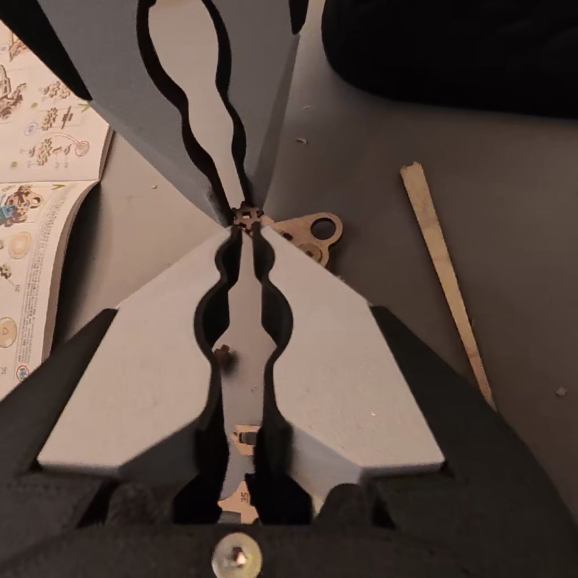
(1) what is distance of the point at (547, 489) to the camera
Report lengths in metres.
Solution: 0.067 m
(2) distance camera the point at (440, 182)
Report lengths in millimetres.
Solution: 176 mm
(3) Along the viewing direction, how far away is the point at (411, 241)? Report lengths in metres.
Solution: 0.173 m
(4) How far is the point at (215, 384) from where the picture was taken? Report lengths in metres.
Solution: 0.077 m
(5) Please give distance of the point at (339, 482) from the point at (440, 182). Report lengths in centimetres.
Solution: 14.1 cm
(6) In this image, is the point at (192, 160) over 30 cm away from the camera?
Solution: nope
